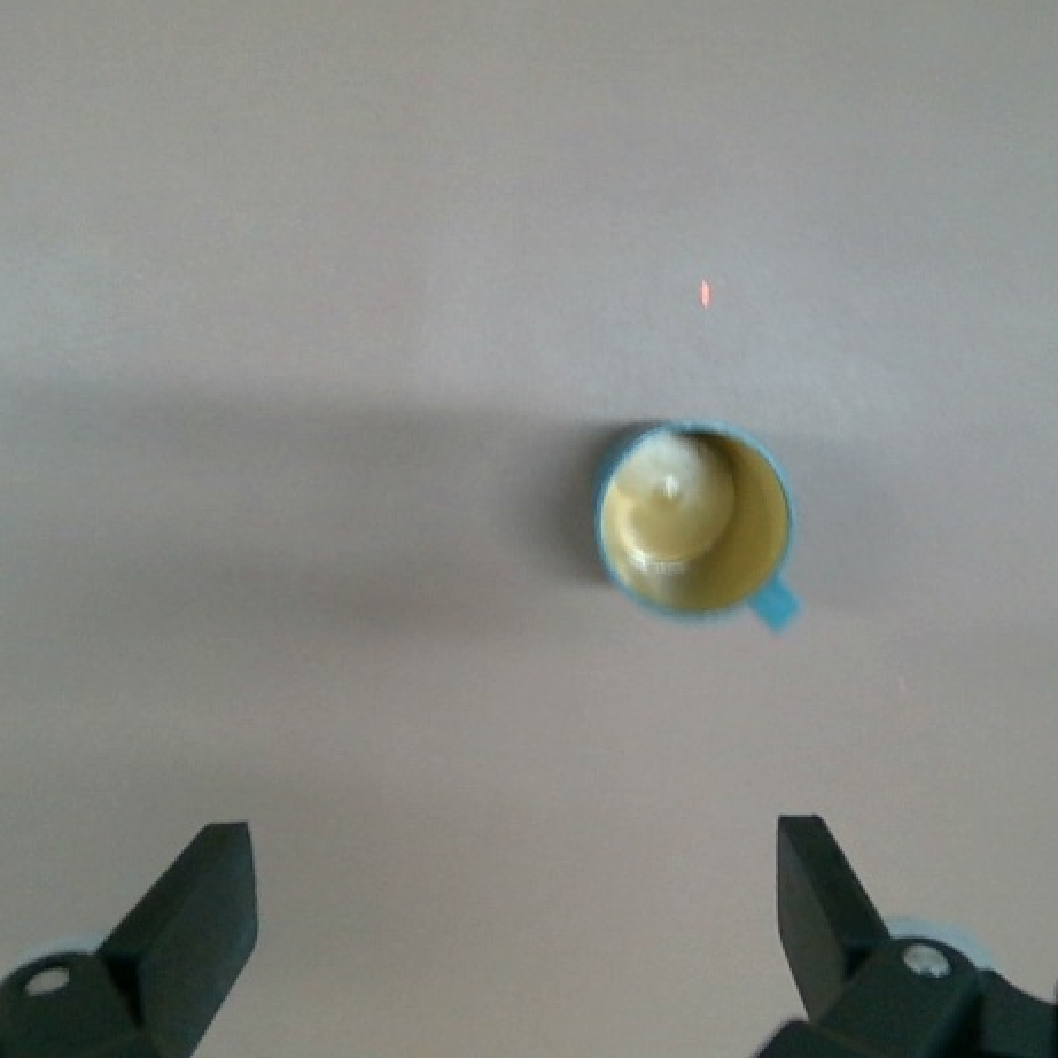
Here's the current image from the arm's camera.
Q1. teleop here, will the cup fit between the pads at 2 in open? (Y/N)
A1. N

Q2. Estimate how far from the lens the cup is. Reply in plain English.
A2. Somewhere near 17.6 in.

